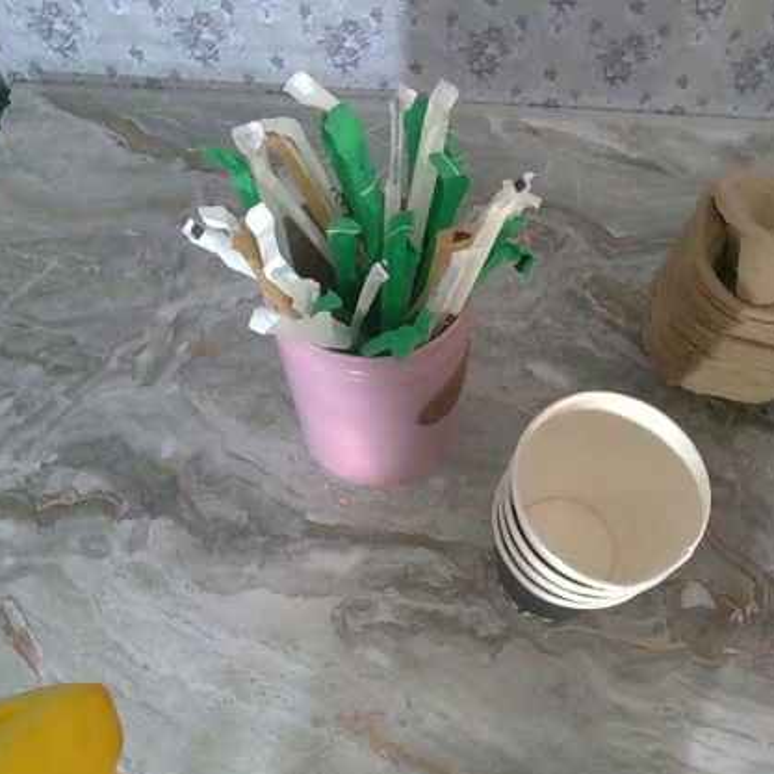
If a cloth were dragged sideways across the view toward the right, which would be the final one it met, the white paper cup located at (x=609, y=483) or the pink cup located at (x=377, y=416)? the white paper cup
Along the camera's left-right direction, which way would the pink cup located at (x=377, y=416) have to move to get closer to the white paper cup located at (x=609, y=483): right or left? right
